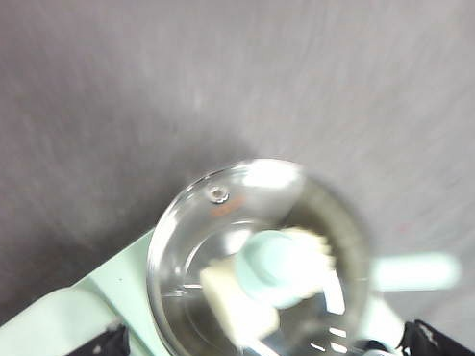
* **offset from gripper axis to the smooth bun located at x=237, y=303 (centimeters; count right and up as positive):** (-2.1, -7.5)
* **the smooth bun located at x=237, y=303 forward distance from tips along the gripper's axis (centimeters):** 14.9
